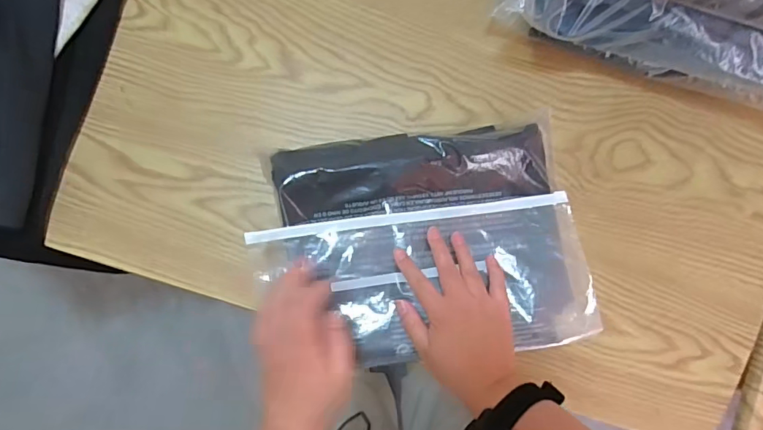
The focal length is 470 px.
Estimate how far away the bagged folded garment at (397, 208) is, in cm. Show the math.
Opposite edges: (258, 268), (578, 235)
Physical span ≈ 32.8 cm
Span in the image = √((578 − 258)² + (268 − 235)²) = 322 px
Depth = focal length × physical span ÷ span in the image = 470 × 32.8 ÷ 322 = 47.9 cm
